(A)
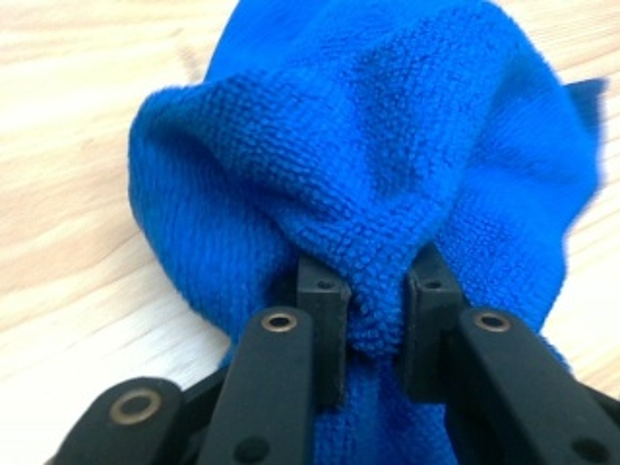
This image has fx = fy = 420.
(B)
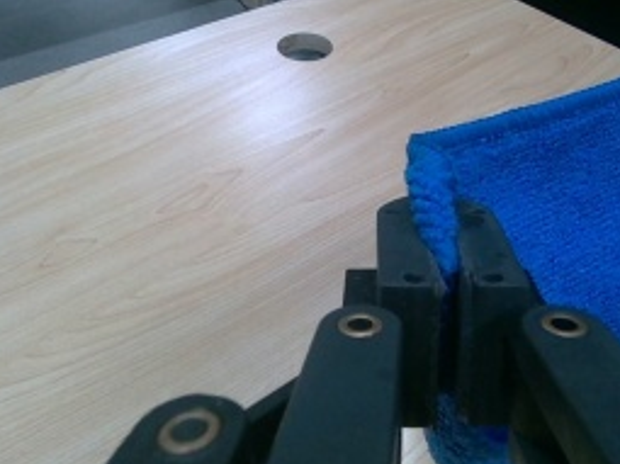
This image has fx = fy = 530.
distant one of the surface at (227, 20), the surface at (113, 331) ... The surface at (227, 20).
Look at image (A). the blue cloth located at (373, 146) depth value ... 92 millimetres.
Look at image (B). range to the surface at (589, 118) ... 132 millimetres.
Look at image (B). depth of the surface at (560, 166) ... 131 millimetres.
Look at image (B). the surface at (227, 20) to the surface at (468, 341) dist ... 487 millimetres.
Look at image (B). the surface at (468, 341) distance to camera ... 78 millimetres.
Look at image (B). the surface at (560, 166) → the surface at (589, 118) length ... 16 millimetres.
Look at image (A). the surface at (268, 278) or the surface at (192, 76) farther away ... The surface at (192, 76).
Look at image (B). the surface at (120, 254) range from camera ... 322 millimetres.
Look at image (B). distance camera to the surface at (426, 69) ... 453 millimetres.
